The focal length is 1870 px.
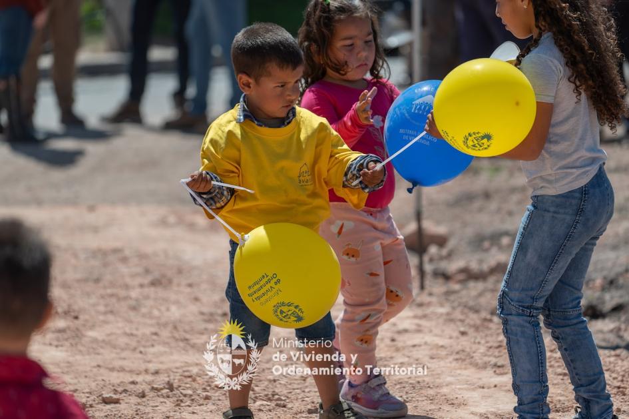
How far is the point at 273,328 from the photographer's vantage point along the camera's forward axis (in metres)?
9.98

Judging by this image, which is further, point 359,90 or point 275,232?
point 359,90

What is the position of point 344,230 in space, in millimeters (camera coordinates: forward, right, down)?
(7340, 117, 81)

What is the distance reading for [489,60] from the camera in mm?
6148

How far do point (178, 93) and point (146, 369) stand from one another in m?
12.5

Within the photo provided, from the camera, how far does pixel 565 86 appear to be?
6230mm

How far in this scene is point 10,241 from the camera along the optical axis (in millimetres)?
4402

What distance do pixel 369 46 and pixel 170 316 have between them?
3444mm

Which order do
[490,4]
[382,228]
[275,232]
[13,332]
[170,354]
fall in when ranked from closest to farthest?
[13,332]
[275,232]
[382,228]
[170,354]
[490,4]

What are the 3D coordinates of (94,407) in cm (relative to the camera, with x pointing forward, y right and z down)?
(753, -89, 80)

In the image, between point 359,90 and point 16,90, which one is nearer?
point 359,90

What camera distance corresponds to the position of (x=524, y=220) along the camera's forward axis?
255 inches

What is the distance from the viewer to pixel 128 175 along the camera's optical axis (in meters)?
17.9

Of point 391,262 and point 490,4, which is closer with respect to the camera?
point 391,262

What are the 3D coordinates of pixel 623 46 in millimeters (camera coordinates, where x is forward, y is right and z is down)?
(15094, 2491, -1310)

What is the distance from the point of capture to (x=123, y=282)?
1176cm

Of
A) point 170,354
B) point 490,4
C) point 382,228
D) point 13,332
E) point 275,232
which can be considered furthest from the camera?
point 490,4

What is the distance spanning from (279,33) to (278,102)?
256 millimetres

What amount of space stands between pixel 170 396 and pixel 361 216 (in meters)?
1.21

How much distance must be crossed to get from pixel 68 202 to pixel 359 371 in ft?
30.4

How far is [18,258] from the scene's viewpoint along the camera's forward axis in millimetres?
4375

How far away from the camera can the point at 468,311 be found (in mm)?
10672

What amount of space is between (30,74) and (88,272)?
8.41 m
